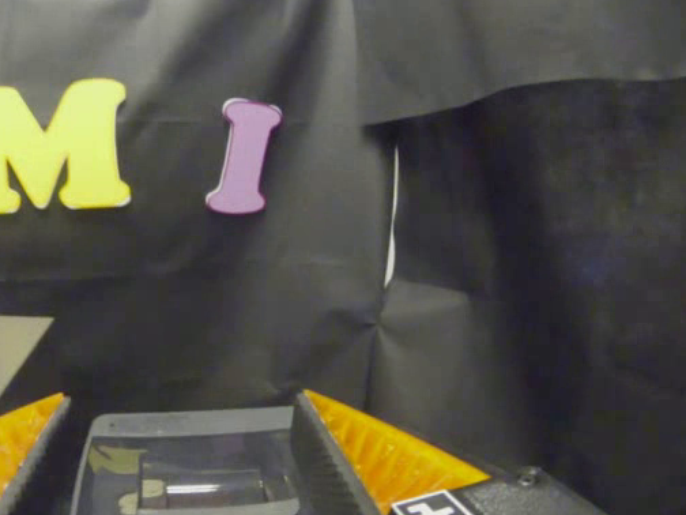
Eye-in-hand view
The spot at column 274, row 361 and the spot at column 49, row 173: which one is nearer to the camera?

The spot at column 49, row 173.

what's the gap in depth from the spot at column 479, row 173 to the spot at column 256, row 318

Roughly 25 centimeters.

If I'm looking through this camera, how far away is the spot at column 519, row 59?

Roughly 59 centimeters.

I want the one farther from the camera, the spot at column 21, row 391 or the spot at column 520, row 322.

The spot at column 520, row 322.

